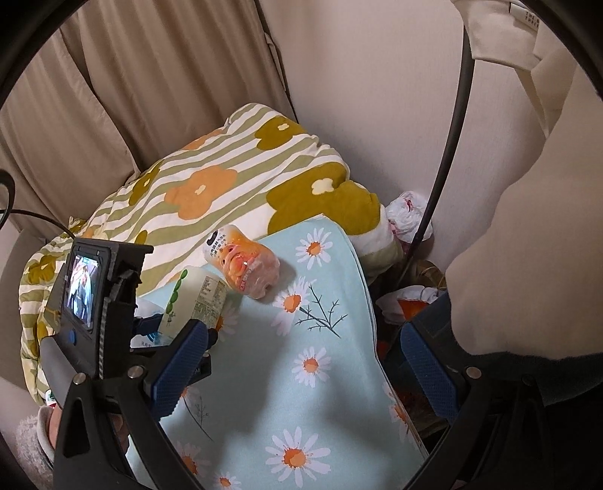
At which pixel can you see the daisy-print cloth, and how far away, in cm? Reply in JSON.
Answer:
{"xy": [320, 358], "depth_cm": 21.7}

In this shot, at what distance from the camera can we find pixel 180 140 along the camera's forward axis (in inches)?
44.98

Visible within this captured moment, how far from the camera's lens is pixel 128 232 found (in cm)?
76.6

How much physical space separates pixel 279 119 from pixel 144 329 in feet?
3.16

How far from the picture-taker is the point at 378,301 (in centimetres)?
63.0

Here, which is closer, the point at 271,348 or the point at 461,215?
the point at 271,348

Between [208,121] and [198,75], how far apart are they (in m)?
0.32

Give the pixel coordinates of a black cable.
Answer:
(454,132)

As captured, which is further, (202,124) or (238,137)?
(202,124)

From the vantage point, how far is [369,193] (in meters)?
0.45

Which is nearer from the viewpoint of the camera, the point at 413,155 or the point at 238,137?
the point at 413,155

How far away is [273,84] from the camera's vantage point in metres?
1.05

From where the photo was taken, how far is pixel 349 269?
0.800 feet

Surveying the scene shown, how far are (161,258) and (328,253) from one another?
1.774ft

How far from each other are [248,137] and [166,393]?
3.355 ft

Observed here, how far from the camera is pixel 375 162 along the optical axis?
74.1 cm

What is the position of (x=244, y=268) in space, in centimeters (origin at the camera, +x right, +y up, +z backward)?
(-5.8, -1.2, -23.1)

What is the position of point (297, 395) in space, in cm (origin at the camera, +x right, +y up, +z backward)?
(-0.5, -13.7, -20.0)

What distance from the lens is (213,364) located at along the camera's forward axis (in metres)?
0.23
